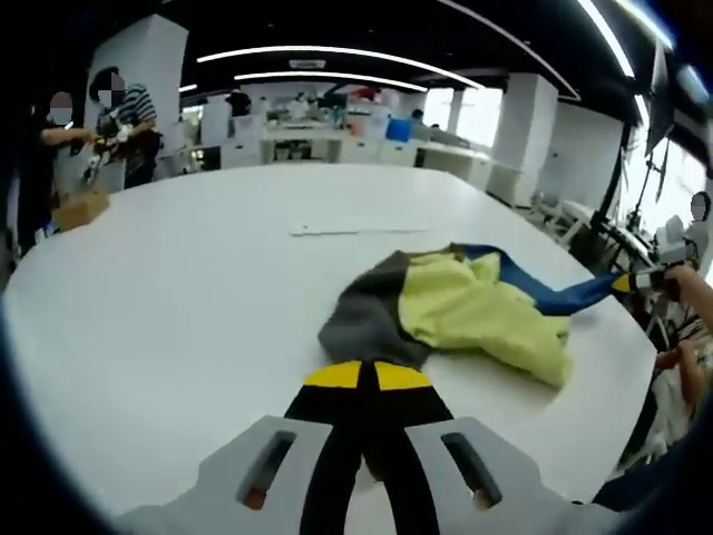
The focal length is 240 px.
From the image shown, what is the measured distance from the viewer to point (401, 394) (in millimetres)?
83

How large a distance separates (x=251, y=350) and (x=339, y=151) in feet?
7.553

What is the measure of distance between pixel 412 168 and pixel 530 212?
311.0cm

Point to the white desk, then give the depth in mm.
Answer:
[178, 301], 248 mm

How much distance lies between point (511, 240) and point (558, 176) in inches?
173.40

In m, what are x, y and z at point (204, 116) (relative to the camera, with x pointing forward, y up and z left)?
(1.466, 1.332, 1.478)

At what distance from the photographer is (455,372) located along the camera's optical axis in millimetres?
221

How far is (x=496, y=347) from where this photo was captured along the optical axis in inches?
8.43

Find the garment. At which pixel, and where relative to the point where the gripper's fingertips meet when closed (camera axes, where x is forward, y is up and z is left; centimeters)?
(468, 307), offset (12.8, -0.1, -12.0)

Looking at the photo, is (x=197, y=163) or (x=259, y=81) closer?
(x=197, y=163)

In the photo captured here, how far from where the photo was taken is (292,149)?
4.176 metres

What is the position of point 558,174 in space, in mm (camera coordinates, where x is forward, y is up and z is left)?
(3098, 1645, -3590)

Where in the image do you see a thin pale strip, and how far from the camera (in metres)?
(357, 230), 0.456 metres

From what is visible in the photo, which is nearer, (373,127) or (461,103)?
(373,127)

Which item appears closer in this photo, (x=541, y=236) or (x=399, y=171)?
(x=541, y=236)

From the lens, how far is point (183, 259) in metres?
0.322

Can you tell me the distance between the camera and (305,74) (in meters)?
4.586

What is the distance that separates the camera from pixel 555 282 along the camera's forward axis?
1.272ft

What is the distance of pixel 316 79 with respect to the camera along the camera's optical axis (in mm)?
4804

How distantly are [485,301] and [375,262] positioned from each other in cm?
18.5
